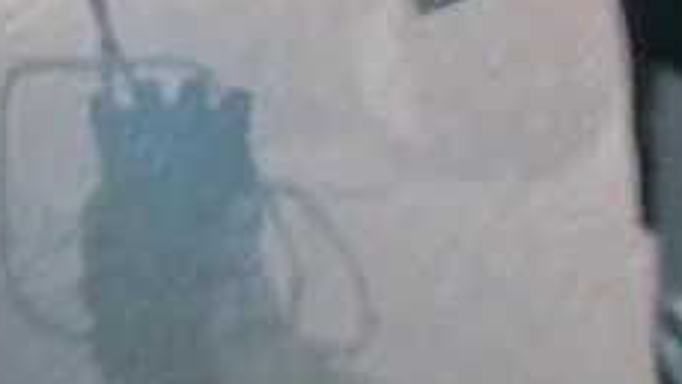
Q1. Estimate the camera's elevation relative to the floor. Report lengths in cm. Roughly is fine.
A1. roughly 47 cm

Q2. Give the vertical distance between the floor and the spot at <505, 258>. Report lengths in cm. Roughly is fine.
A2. roughly 0 cm

